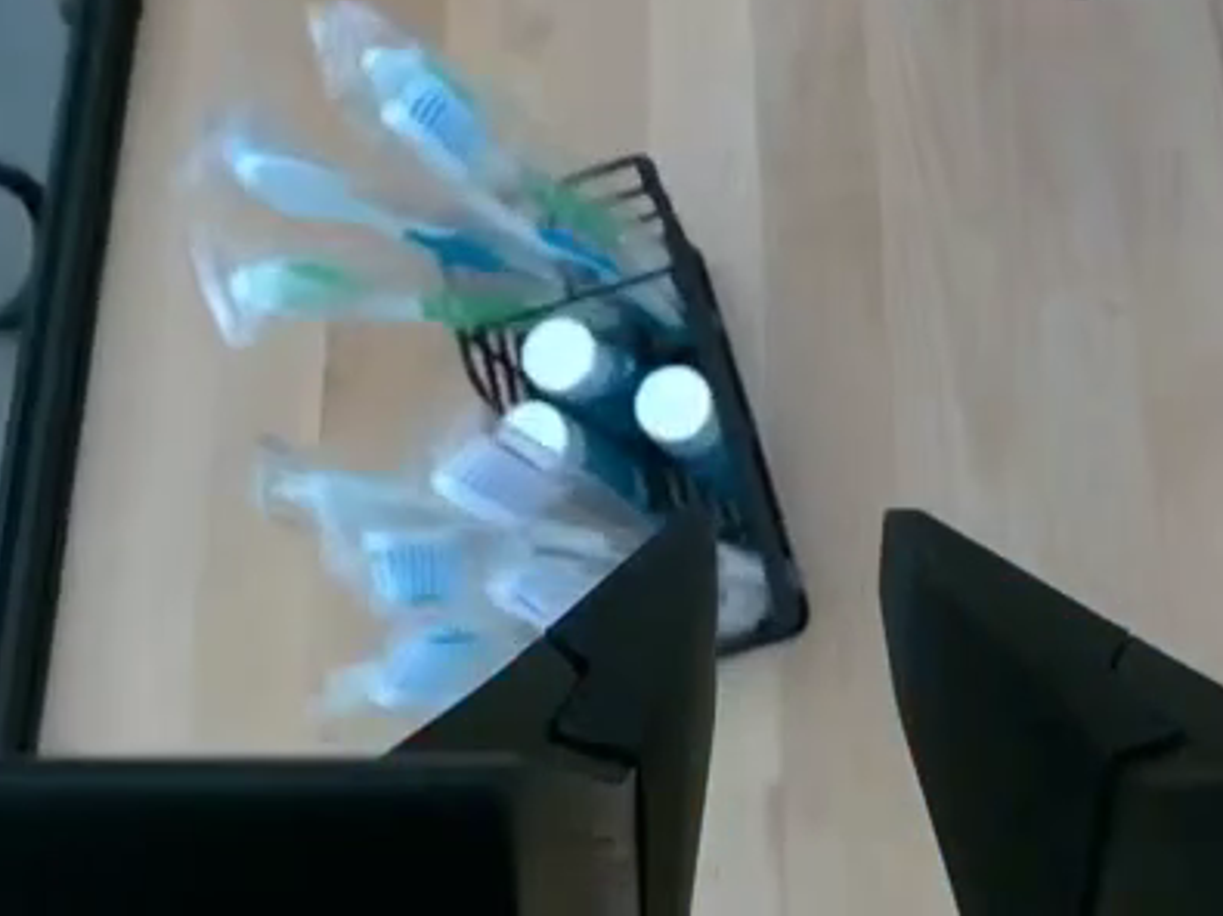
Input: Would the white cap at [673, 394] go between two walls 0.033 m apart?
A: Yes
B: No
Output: A
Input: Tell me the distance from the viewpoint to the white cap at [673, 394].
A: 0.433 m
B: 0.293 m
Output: B
